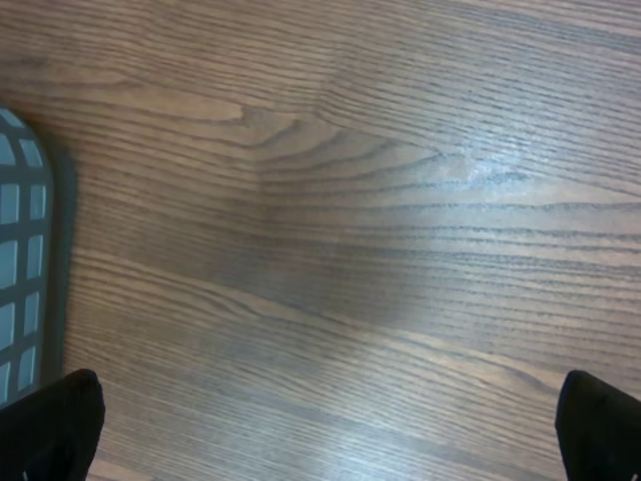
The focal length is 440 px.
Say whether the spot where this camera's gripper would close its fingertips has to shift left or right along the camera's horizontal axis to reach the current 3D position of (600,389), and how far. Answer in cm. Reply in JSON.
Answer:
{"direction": "right", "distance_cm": 5.2}

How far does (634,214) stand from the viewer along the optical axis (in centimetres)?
27.1

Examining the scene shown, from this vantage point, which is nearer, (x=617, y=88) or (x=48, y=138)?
(x=617, y=88)

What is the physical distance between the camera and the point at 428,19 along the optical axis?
272mm

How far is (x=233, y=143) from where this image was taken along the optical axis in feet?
0.966

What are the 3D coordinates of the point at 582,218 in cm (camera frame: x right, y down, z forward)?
(16.8, -1.4, 27.5)

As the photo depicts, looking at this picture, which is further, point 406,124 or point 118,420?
point 118,420

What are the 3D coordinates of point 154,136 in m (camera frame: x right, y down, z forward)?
(-0.115, -0.072, 0.300)

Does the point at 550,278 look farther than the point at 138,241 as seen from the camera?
No

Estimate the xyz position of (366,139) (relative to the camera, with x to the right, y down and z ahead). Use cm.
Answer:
(3.0, -6.6, 28.5)

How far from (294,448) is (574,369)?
202 millimetres

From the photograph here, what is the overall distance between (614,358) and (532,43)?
21.1cm

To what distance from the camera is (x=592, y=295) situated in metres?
0.280

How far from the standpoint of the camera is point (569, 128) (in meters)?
0.270

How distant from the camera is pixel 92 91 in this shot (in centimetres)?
30.1

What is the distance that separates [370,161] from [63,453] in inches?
9.37

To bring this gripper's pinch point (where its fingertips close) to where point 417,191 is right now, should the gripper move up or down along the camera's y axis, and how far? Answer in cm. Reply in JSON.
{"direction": "up", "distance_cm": 6.6}

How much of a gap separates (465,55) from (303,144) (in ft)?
0.383

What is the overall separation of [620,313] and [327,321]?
0.629 feet

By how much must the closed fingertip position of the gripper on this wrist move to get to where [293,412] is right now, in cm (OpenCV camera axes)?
(-1.9, 9.0, 21.6)

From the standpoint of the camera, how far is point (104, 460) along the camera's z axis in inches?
13.13

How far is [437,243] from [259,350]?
0.144m

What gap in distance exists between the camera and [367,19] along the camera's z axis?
0.276m

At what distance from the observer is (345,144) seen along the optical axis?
0.287 metres

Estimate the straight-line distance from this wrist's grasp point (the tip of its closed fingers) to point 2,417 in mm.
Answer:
58
